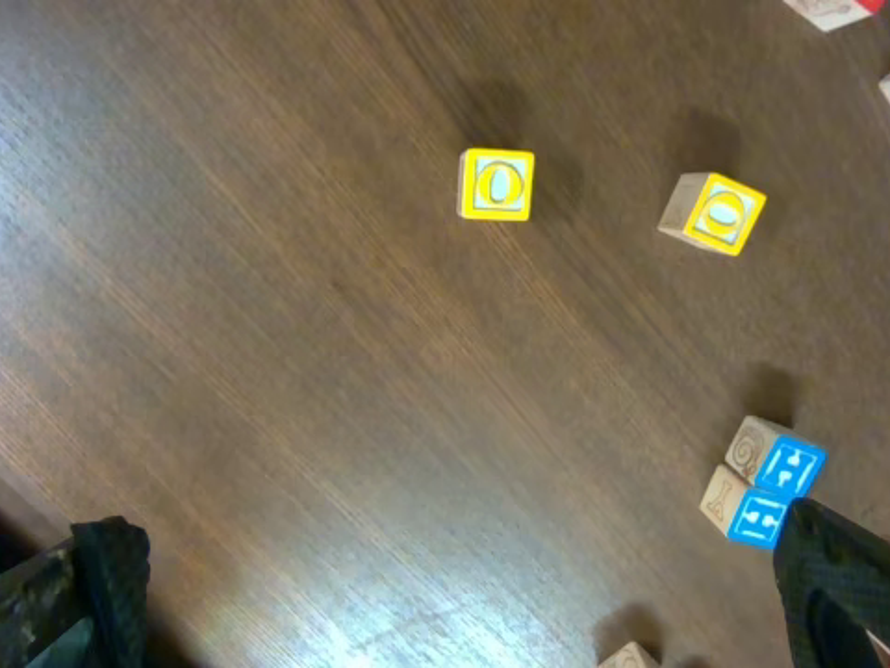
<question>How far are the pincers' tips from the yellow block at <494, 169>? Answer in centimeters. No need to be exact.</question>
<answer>20 centimeters.</answer>
